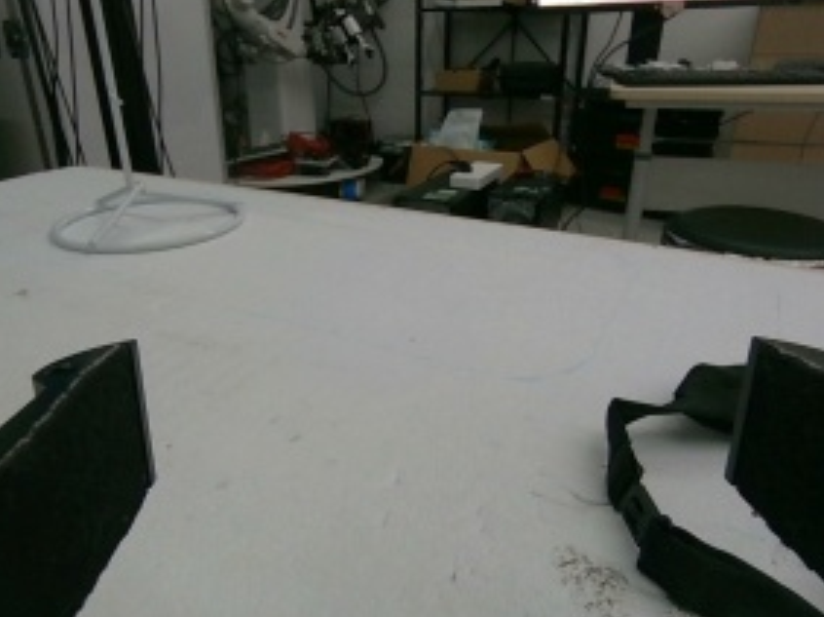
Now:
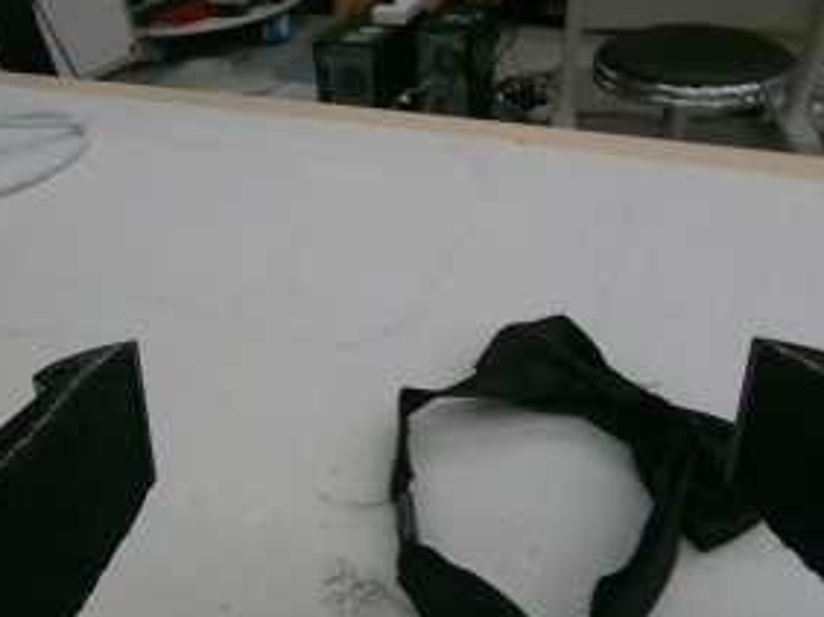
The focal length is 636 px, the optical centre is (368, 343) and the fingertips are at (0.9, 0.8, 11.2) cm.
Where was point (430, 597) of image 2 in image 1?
[688, 579]
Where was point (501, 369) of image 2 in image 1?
[706, 394]
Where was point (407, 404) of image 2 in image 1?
[619, 417]
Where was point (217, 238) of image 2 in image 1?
[379, 292]
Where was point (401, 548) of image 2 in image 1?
[636, 538]
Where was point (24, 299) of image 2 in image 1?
[201, 321]
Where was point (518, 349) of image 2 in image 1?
[718, 381]
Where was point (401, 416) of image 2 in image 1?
[613, 427]
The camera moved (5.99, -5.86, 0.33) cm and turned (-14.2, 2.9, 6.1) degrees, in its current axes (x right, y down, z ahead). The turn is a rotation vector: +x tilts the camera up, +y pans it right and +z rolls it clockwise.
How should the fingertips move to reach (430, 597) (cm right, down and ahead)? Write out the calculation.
Match in image 1: (688, 579)
Lens distortion: small
With the camera's turn undone = (688, 579) rotated by (14.2, -2.9, -6.1) degrees = (647, 378)
Shift in y = 378 - 597 = -219 px
Pixels from centre = 378 - 343 = 35 px
Depth = (focal length × move down - pixels from centre × move ahead) / shift = (636 × (-5.86) - 35 × 0.33) / (-219) = (-3726.96 - 11.55) / (-219) = -3738.51 / (-219) = 17.1 cm
Right of the camera = (x - centre x) × depth / focal length = (430 - 368) × 17.1 / 636 = 1.7 cm
Down from the camera = (y - centre y) × depth / focal length = (597 - 343) × 17.1 / 636 = 6.8 cm
From the fingertips = (right, down, depth) - fingertips = (1.7, 6.8, 17.1) - (0.9, 0.8, 11.2) = (0.8, 6.0, 5.9) cm
Between the fingers? no
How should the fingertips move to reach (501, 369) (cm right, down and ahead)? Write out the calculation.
Match in image 1: (706, 394)
Lens distortion: small
With the camera's turn undone = (706, 394) rotated by (14.2, -2.9, -6.1) degrees = (666, 202)
Shift in y = 202 - 369 = -167 px
Pixels from centre = 202 - 343 = -141 px
Depth = (focal length × move down - pixels from centre × move ahead) / shift = (636 × (-5.86) - (-141) × 0.33) / (-167) = (-3726.96 - (-46.53)) / (-167) = -3680.43 / (-167) = 22.0 cm
Right of the camera = (x - centre x) × depth / focal length = (501 - 368) × 22.0 / 636 = 4.6 cm
Down from the camera = (y - centre y) × depth / focal length = (369 - 343) × 22.0 / 636 = 0.9 cm
From the fingertips = (right, down, depth) - fingertips = (4.6, 0.9, 22.0) - (0.9, 0.8, 11.2) = (3.7, 0.1, 10.8) cm
Between the fingers? no
